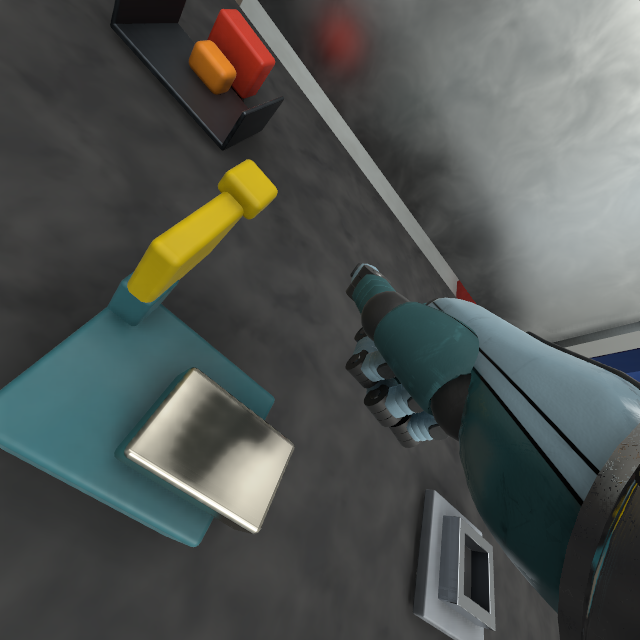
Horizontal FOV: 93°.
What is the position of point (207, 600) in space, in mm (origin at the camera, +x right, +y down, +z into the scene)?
(-62, 153, 166)

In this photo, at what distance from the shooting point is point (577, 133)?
38.5cm

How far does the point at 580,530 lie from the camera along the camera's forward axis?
0.137 ft

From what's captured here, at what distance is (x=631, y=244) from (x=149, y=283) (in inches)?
24.48

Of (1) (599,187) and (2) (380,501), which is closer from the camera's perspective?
(2) (380,501)

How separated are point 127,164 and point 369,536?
0.348 meters

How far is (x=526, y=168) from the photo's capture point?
1.400ft

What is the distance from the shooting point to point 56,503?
141mm

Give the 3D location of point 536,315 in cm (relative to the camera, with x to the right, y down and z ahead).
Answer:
(40.5, -0.8, 56.9)

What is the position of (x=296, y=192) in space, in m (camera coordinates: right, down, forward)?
(-0.027, -0.147, 0.352)

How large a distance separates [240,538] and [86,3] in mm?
418

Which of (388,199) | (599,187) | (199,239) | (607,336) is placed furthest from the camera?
(388,199)

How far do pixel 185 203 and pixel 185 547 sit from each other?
0.234 m

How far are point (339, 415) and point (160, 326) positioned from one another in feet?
0.590

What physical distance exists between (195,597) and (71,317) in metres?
0.166

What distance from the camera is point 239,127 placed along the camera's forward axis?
0.269 m

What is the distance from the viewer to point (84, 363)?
12.8cm

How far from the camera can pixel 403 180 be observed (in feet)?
1.615

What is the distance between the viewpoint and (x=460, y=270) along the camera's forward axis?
0.561 meters

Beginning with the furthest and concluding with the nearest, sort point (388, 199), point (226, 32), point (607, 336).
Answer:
point (388, 199) → point (607, 336) → point (226, 32)

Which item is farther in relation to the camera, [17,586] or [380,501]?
[380,501]

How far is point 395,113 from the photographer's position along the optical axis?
1.432 ft

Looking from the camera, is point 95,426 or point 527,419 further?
point 95,426
